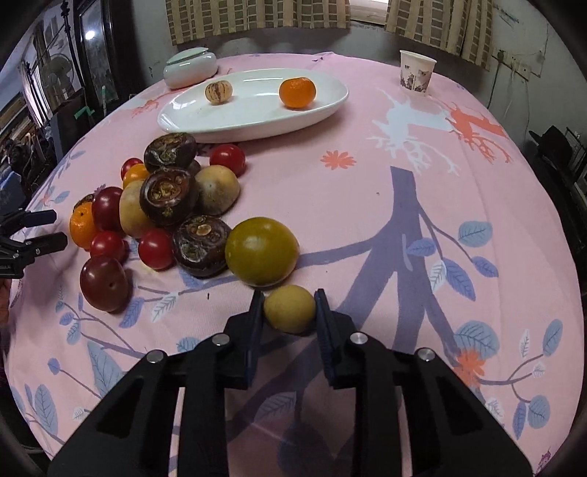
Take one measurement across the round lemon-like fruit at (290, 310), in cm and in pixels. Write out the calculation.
Physical span ≈ 2.6 cm
Edge pixels: (287, 334), (294, 284)
Apparent span = √((294 − 287)² + (334 − 284)²) = 50 px
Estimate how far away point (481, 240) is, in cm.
13.8
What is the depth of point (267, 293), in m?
0.132
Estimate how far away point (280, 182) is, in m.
0.185
